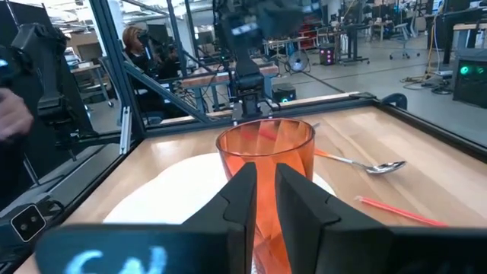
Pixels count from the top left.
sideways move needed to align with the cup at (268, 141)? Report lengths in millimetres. right: 11 mm
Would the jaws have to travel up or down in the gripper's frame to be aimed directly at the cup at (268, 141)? down
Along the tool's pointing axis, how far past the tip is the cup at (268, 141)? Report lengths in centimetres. 10.6 cm
